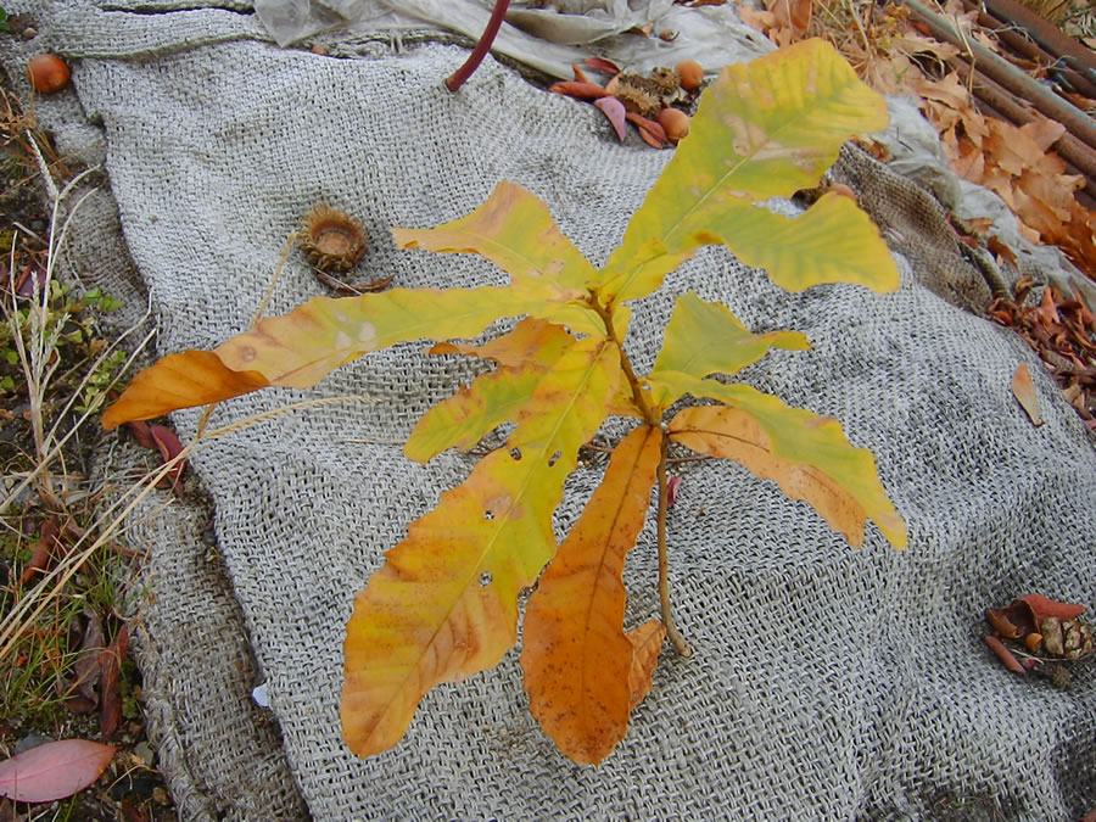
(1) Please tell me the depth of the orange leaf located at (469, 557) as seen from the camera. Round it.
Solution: 14 in
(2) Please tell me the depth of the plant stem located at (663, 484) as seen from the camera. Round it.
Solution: 17 in
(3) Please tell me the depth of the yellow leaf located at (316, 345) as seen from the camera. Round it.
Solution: 14 in
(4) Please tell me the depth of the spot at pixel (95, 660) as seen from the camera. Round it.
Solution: 20 in
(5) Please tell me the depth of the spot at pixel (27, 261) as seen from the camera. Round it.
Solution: 25 in
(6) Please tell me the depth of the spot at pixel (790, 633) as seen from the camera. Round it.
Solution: 20 in
